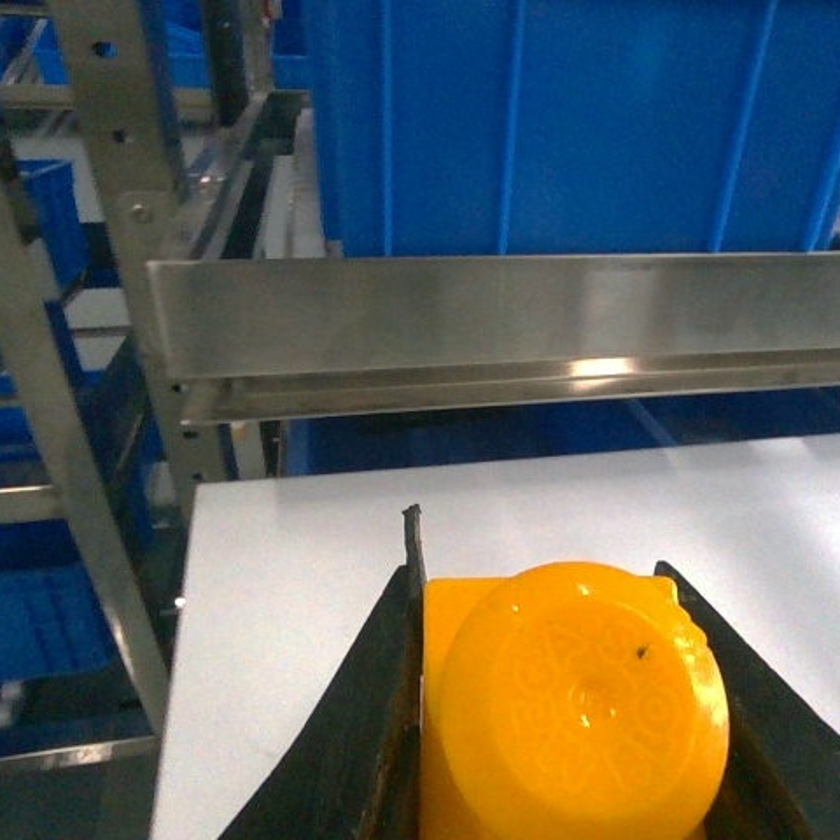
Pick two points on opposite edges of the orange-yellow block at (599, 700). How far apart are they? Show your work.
Real size ≈ 3.1 cm
Edges: (424, 700), (727, 700)
Size in pixels = 727 − 424 = 303 px
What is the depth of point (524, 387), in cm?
46.5
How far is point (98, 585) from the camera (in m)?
0.653
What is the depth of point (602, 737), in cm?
6.4
